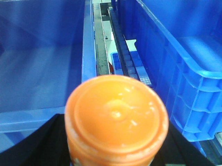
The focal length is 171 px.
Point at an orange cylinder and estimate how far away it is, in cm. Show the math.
Pixel: (116, 114)
Edges: (64, 120), (168, 120)
Size in the image = 168 - 64 = 104 px
True size: about 4.8 cm
Distance from the camera = focal length * true size / size in the image = 171 * 4.8 / 104 = 7.9 cm
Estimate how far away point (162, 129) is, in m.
0.08
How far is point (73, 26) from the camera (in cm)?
59.0
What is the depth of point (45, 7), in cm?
55.1
